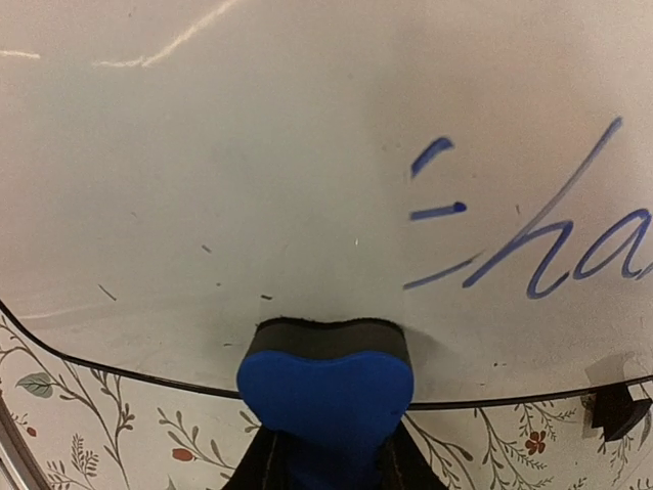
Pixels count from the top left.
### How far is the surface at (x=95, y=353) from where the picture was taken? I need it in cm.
11.3 centimetres, roughly.

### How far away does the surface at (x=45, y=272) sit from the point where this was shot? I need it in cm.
Estimated at 8.4 centimetres.

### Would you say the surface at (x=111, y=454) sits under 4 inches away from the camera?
Nope.

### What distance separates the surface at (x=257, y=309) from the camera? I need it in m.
I'd estimate 0.080 metres.

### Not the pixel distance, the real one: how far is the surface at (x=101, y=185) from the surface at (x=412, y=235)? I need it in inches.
I get 2.6 inches.

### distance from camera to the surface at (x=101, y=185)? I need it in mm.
Looks like 64 millimetres.

